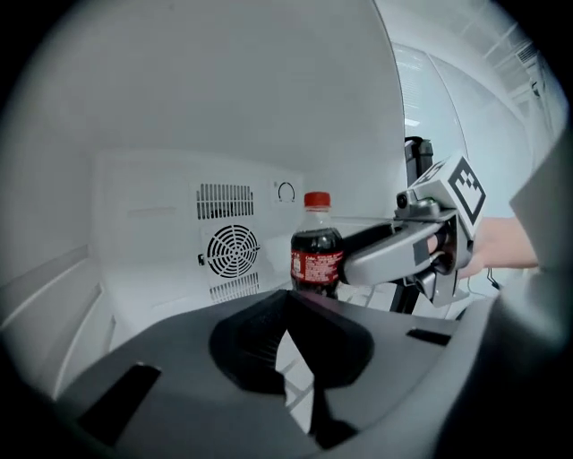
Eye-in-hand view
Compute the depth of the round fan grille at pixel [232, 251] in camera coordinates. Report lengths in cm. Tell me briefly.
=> 19.5 cm.
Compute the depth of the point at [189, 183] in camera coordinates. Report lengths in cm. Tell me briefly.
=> 14.7 cm.
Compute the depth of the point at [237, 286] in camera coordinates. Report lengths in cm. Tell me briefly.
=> 20.8 cm.
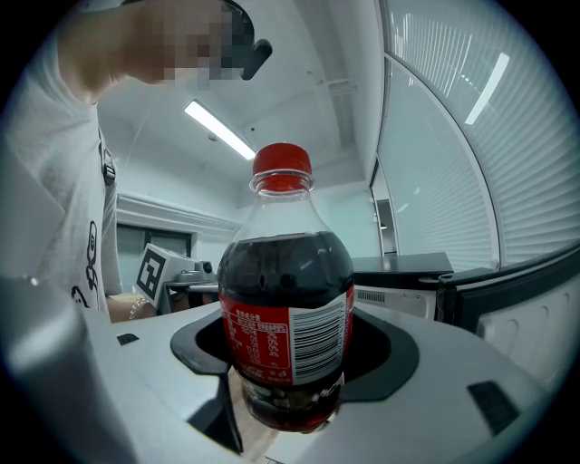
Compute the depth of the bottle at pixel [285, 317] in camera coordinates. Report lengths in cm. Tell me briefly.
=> 5.5 cm.
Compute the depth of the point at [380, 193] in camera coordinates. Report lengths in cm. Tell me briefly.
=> 210.4 cm.
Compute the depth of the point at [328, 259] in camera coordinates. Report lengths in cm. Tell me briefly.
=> 6.8 cm.
